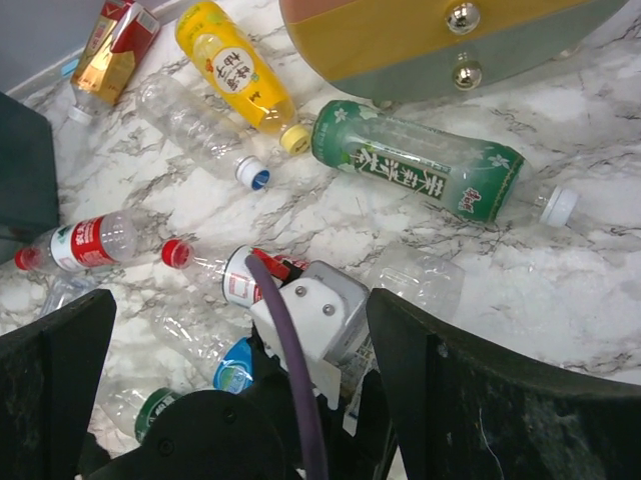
Input: Let me know the depth of the green-labelled bottle near (468,174). Use cm. Answer in JSON.
Output: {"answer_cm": 33.2}
Input: Work out how long the green-labelled bottle near (468,174) is. Use cm. Answer in JSON.
Output: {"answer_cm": 21.6}
Input: Judging by the image, how wide do you think the green-labelled bottle near (468,174) is? Use cm. Answer in JSON.
Output: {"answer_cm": 5.6}
